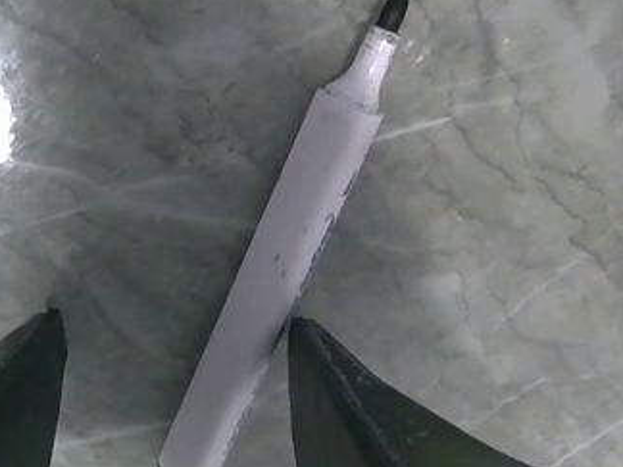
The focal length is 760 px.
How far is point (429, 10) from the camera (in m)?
0.131
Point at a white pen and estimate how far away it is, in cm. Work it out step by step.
Position in the image: (339, 127)
Edges: (255, 233), (316, 261)
Span in pixels = sqrt((316 - 255)^2 + (261 - 233)^2) = 67 px
Actual span ≈ 1.3 cm
Distance = focal length * actual span / span in pixels = 760 * 1.3 / 67 = 14.7 cm
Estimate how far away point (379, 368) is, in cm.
16.0
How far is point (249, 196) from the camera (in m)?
0.143
